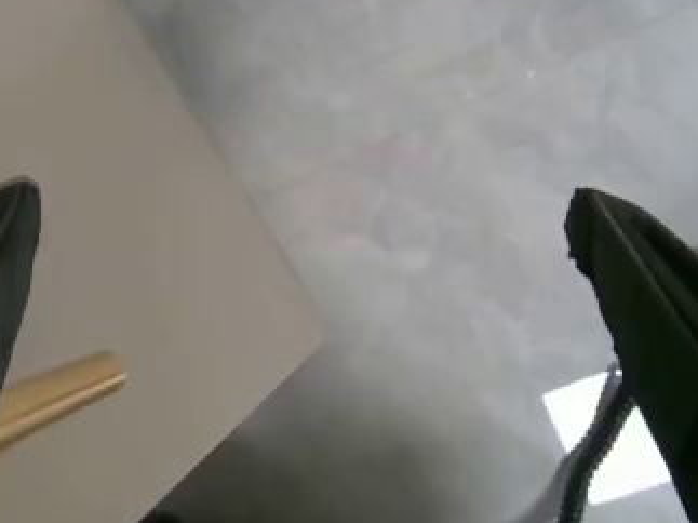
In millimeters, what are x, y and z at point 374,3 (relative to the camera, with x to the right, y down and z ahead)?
(25, -261, 708)

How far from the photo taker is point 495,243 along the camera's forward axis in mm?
704

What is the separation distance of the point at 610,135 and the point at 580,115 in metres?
0.033

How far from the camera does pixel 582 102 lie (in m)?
0.699

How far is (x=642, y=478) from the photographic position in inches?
26.94

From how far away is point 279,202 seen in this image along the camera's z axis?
0.732 m

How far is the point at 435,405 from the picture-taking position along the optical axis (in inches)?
28.33

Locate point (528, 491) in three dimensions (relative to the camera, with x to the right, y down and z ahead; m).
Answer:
(0.173, 0.226, 0.736)

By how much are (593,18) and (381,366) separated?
393mm

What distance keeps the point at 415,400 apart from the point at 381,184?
21.8 cm

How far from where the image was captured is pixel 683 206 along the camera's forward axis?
687 millimetres

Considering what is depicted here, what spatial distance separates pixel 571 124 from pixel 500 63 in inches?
3.52

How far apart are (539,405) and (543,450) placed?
0.148 feet

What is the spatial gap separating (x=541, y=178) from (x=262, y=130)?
0.279m

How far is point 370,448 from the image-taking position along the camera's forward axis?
72.9cm

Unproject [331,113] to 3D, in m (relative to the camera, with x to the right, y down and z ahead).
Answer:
(-0.019, -0.152, 0.723)

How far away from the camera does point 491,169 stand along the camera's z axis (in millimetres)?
708

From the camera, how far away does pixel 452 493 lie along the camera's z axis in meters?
0.728
